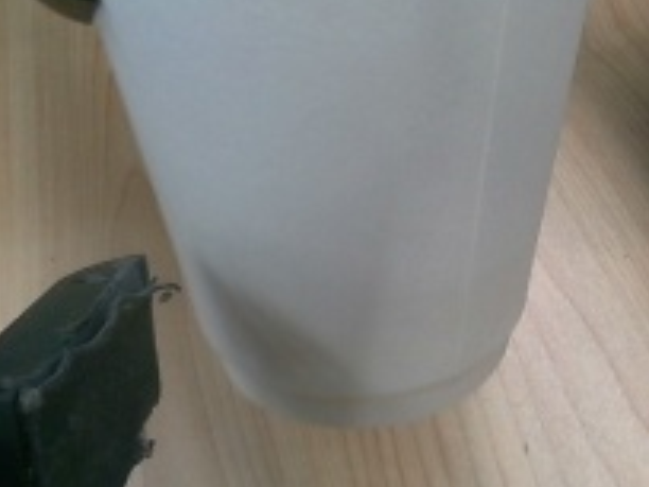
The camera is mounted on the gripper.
What's the distance to point (634, 52) from the camera position?
Answer: roughly 9.9 inches
What's the distance to the cup at (354, 116) from the camera position?
Answer: roughly 3.6 inches
What's the distance to point (116, 202) from the camera position?
Answer: roughly 10.0 inches
What's the distance to point (551, 307) from the camera position?
Answer: roughly 8.1 inches
